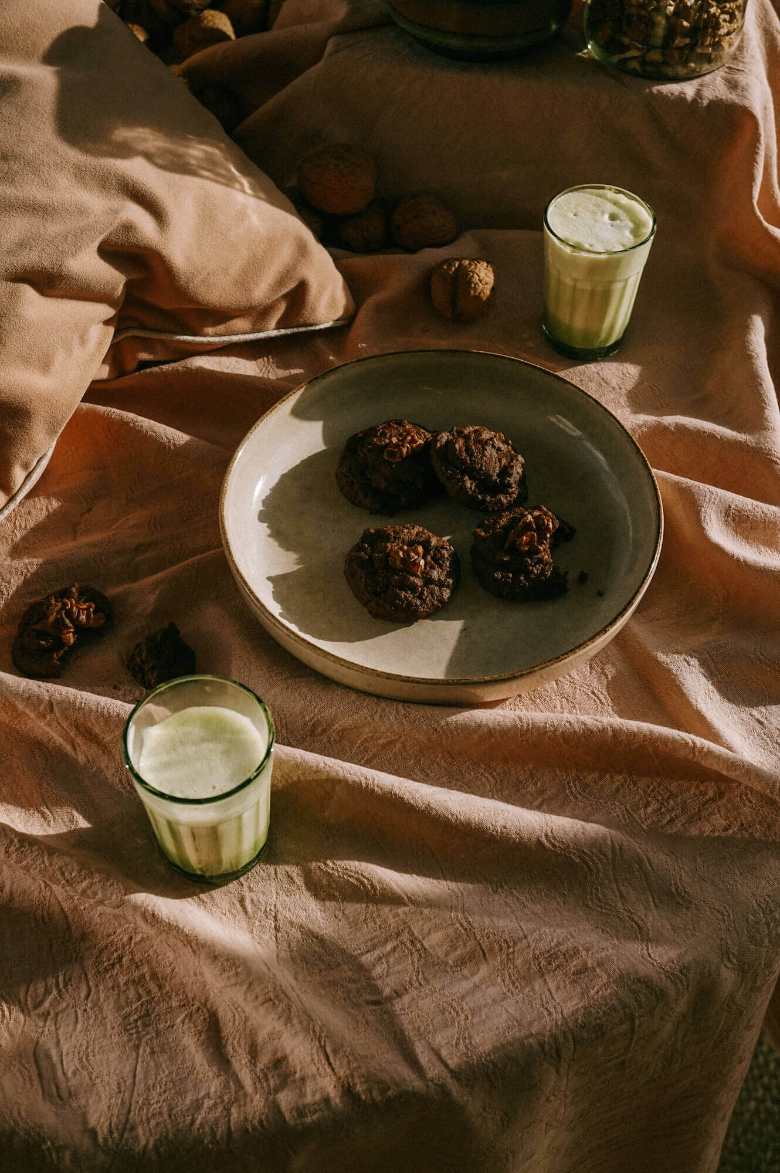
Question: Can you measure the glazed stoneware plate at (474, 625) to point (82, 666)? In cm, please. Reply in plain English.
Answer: Straight line: 21.7 cm.

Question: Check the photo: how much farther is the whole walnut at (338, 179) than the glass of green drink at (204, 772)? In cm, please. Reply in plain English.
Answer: It's 28.4 cm deeper.

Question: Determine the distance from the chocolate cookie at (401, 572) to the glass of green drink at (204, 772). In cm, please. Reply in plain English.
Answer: roughly 16.4 cm

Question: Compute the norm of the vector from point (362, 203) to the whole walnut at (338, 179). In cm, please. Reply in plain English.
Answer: ~2.8 cm

